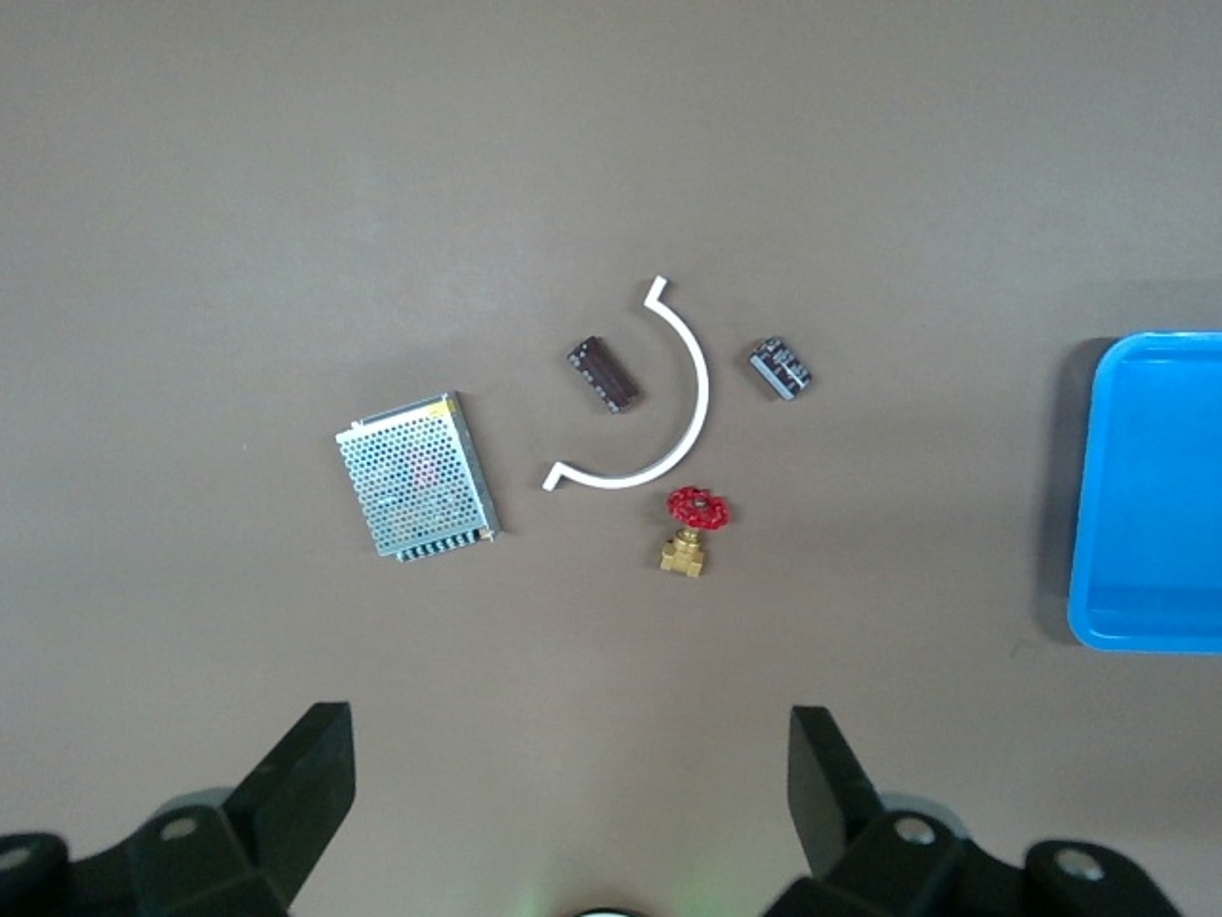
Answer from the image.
How wide should I open the fingers to get around the perforated metal box seen at column 409, row 457, in inches?
roughly 4.1 inches

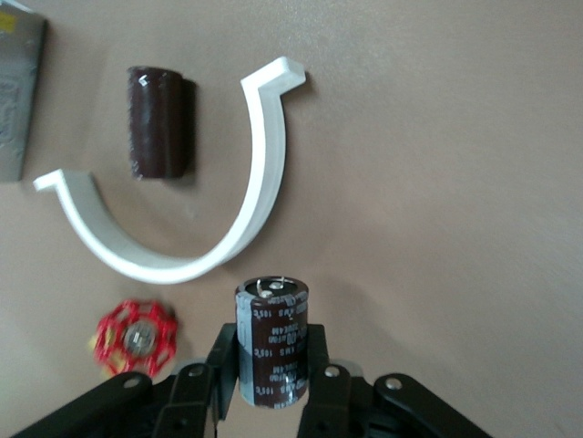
How wide should I open the fingers to get around the small dark cylindrical electrolytic capacitor seen at column 271, row 303, in inches?
roughly 1.1 inches

